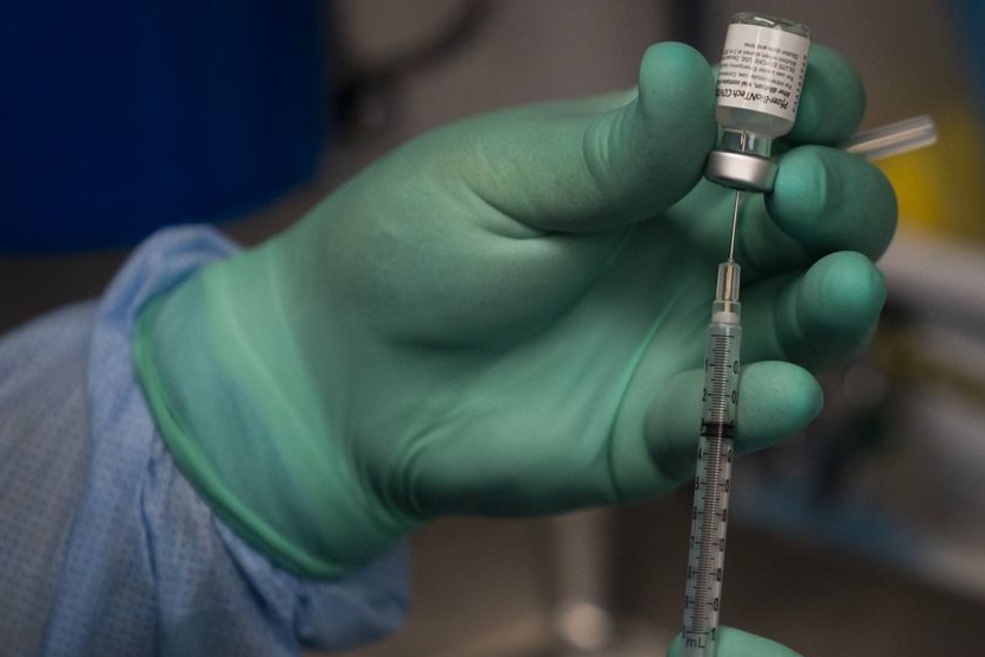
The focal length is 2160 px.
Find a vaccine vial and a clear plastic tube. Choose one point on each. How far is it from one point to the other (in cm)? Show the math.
Vaccine vial: pixel (755, 97), depth ≈ 37.3 cm
Clear plastic tube: pixel (894, 139), depth ≈ 40.6 cm
Gap in the image plane ≈ 2.7 cm
Depth gap = 40.6 - 37.3 = 3.3 cm
Total distance = √(gap in the image plane² + depth gap²) = √(2.7² + 3.3²) = 4.3 cm
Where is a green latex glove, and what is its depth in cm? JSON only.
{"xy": [511, 318], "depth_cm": 42.1}
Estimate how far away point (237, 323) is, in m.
0.45
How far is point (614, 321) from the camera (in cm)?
43.3
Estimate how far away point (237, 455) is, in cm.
44.1
